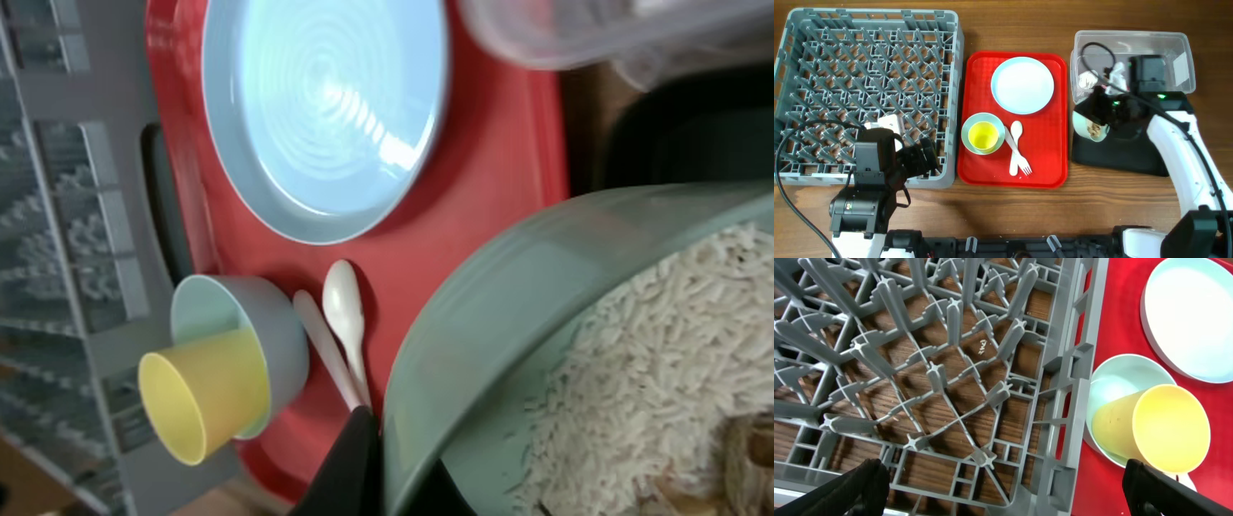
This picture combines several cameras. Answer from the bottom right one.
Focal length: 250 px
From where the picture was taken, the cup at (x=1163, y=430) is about 9.1 inches away.
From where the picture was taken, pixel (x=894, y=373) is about 9.6 inches away.
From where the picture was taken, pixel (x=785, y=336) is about 6.5 inches away.
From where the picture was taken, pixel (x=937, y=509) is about 9.1 inches away.
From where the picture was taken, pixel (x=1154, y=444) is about 8.9 inches away.
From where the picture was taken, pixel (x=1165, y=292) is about 13.3 inches away.
